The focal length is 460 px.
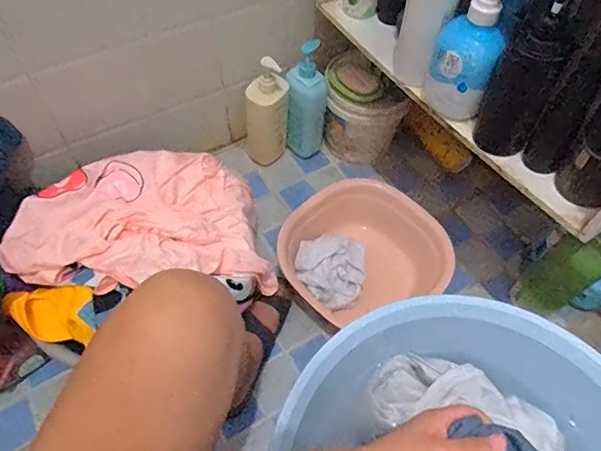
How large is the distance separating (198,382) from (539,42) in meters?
0.500

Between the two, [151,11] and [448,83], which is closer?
[448,83]

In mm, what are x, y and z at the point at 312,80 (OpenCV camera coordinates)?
(23, -282, 888)

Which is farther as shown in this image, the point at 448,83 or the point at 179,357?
the point at 448,83

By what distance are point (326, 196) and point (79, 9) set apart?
19.07 inches

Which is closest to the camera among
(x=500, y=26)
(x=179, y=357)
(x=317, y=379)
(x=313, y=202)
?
(x=179, y=357)

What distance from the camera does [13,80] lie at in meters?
0.699

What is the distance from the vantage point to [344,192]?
0.838m

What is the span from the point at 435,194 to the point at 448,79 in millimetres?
444

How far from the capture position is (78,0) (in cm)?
65.2

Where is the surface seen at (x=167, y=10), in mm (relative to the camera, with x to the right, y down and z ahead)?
(-220, -357, 758)

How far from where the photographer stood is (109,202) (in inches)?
28.89

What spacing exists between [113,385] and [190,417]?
6.2 cm

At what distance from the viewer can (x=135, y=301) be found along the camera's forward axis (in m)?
0.351

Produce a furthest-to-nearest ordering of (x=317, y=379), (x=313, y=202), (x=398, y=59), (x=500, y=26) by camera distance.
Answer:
(x=313, y=202) > (x=398, y=59) > (x=500, y=26) > (x=317, y=379)

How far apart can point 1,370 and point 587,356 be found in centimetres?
77.3

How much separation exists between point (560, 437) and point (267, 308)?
1.498 feet

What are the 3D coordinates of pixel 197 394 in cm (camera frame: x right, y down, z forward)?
(-7.7, 12.7, 34.7)

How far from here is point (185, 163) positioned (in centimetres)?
79.5

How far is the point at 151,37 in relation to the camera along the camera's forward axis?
0.775m

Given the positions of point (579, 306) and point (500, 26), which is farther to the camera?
point (579, 306)

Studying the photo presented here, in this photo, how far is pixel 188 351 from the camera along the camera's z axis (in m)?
0.342

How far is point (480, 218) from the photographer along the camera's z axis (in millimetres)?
959
